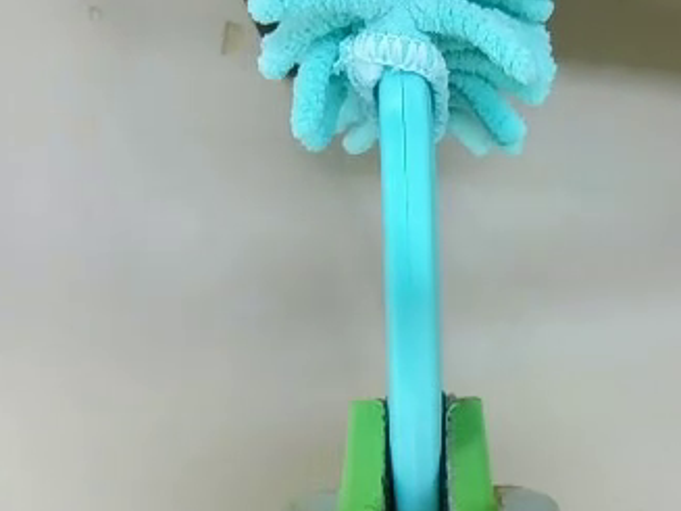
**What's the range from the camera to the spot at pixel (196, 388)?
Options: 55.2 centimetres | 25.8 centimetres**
25.8 centimetres

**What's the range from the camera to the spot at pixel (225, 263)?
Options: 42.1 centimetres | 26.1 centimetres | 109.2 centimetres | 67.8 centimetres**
26.1 centimetres

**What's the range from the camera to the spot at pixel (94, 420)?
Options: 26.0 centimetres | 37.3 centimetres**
26.0 centimetres

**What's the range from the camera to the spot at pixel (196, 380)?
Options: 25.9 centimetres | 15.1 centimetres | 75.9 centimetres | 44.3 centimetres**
25.9 centimetres

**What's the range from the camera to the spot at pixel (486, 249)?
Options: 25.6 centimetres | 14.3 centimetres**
25.6 centimetres

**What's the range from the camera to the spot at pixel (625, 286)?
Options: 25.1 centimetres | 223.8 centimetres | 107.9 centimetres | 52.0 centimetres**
25.1 centimetres

